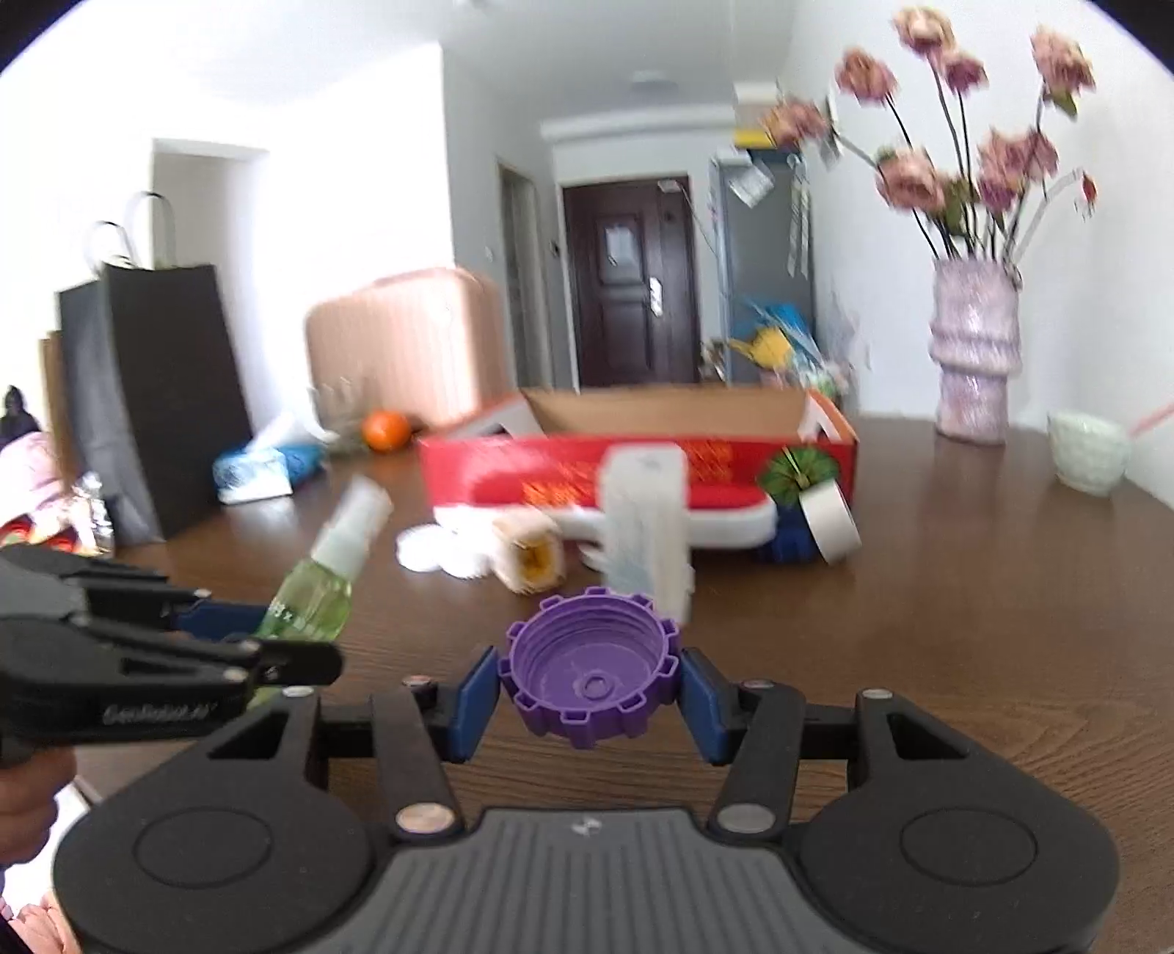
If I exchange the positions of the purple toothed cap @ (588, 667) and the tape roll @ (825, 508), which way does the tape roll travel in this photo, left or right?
left
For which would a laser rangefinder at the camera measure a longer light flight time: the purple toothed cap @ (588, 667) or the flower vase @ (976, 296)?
the flower vase
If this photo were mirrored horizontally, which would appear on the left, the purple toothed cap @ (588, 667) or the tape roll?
the tape roll
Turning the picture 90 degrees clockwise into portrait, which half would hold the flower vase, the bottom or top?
bottom
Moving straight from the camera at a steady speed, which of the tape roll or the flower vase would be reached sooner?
the tape roll
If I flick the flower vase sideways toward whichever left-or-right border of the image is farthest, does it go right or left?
left
